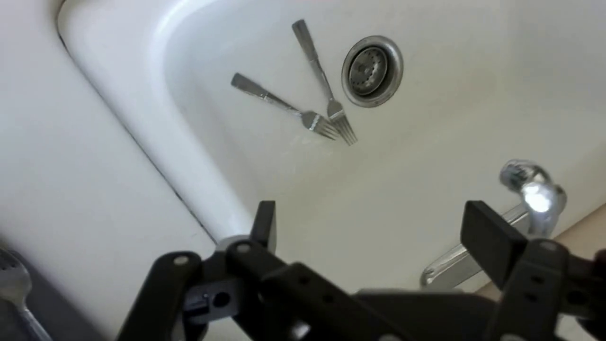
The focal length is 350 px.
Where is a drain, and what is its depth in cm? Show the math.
Pixel: (372, 71)
Opposite edges: (372, 36), (372, 106)
Apparent span = 106 - 36 = 70 px
Real span: about 11.1 cm
Depth = focal length * real span / apparent span = 350 * 11.1 / 70 = 55.5 cm
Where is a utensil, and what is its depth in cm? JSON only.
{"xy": [14, 280], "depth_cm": 30.7}
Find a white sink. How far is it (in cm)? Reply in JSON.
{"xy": [118, 71], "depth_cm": 27.1}
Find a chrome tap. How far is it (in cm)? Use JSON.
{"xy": [537, 196], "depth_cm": 25.8}
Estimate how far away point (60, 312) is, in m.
0.34
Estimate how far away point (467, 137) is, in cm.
66.8
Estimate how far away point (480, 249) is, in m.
0.14
